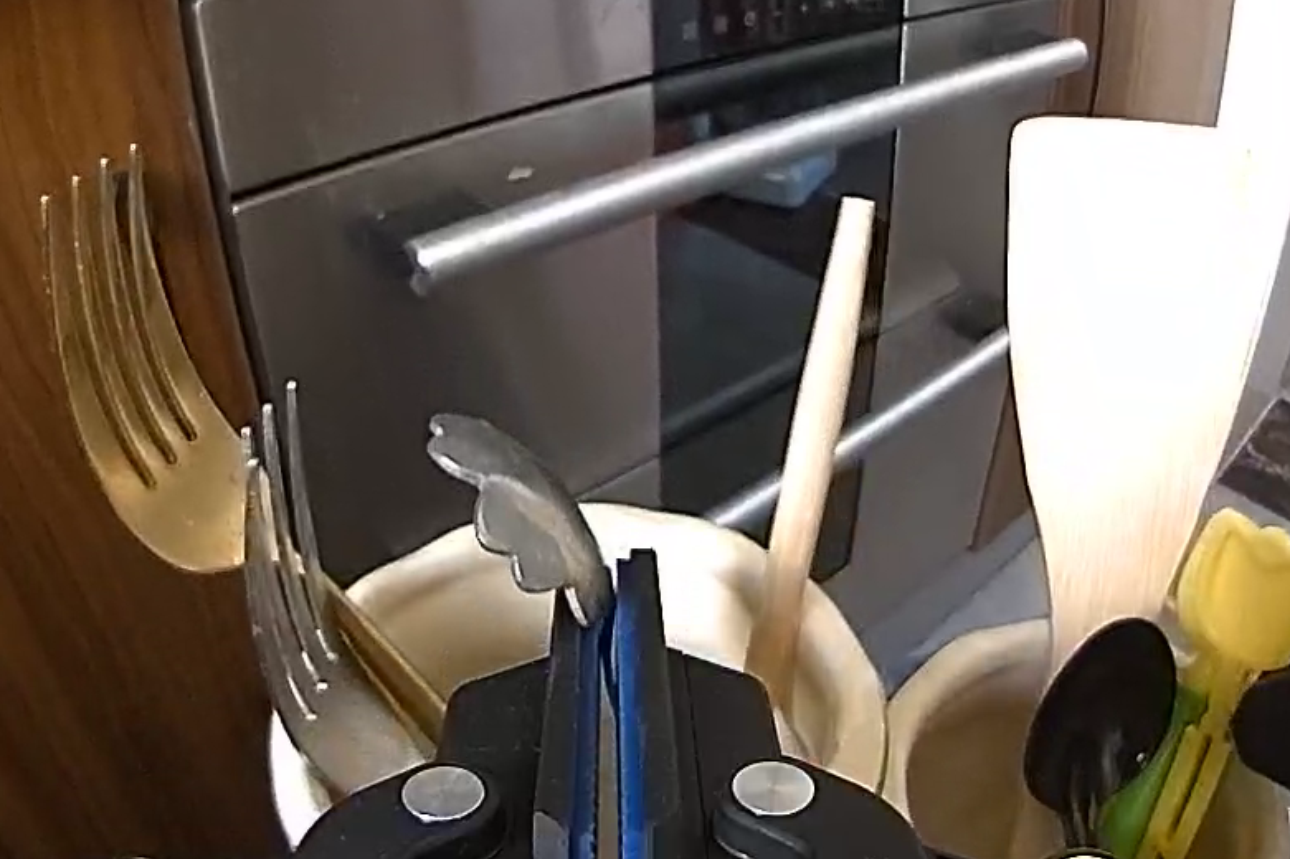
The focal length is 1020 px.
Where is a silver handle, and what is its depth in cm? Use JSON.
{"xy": [496, 238], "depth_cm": 37.3}
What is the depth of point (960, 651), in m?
0.18
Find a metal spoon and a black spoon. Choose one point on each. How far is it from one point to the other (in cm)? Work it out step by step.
Metal spoon: at (524, 514), depth ≈ 11.5 cm
Black spoon: at (1102, 714), depth ≈ 15.0 cm
Difference in the image plane ≈ 10.2 cm
Depth difference = 15.0 - 11.5 = 3.5 cm
Straight-line distance = √(difference in the image plane² + depth difference²) = √(10.2² + 3.5²) = 10.8 cm
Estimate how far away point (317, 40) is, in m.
0.34
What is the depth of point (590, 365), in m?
0.49
